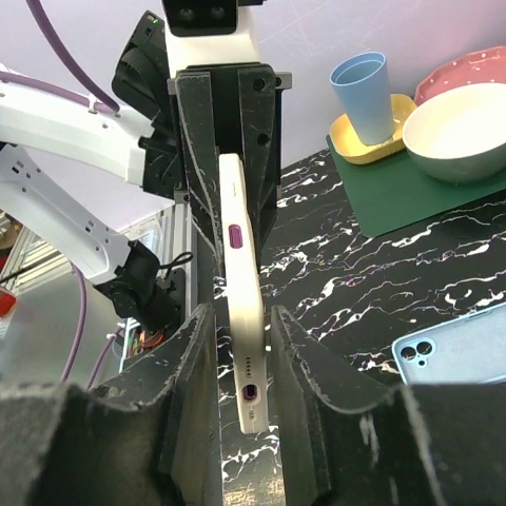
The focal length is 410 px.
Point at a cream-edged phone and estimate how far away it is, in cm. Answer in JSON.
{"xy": [244, 290], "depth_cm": 14.7}
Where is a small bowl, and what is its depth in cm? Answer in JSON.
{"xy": [468, 131], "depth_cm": 57.2}
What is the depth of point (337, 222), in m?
0.633
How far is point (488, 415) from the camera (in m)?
0.032
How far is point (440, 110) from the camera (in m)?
0.589
